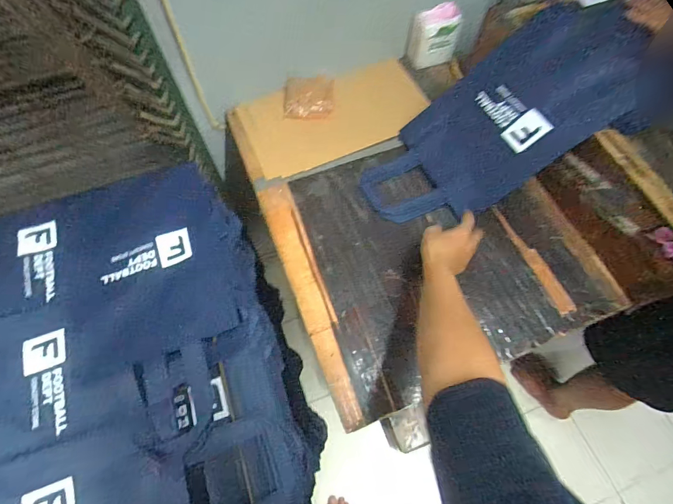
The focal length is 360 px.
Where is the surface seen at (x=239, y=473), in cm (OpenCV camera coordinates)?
(-13.0, 29.7, 48.8)

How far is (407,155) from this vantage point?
74.5 centimetres

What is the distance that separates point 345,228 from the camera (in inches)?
27.16

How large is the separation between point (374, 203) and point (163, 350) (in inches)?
17.56

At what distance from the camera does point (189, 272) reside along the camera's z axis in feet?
2.00

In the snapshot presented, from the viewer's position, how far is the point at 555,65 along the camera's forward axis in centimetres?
61.1

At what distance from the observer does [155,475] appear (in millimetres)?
477

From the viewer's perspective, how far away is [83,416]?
51.2 centimetres

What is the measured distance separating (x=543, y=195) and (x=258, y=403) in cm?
63.4

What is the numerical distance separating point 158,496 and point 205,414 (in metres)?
0.10

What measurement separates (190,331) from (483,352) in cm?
41.7

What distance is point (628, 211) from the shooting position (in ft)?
1.84

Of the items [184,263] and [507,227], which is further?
[507,227]

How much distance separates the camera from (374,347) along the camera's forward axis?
1.959ft

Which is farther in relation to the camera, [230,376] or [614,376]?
[614,376]

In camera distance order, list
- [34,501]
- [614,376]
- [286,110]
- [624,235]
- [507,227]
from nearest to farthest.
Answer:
[34,501], [624,235], [507,227], [286,110], [614,376]

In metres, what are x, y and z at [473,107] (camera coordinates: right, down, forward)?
(0.262, -0.279, 0.701)

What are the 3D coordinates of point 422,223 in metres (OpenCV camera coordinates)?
(0.166, -0.056, 0.704)

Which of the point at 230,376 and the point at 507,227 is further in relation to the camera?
the point at 507,227

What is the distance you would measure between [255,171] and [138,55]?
26.8 cm

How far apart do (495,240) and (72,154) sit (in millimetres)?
764

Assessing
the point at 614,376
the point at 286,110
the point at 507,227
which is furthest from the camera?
the point at 614,376

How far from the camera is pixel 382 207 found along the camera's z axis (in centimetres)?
71.1
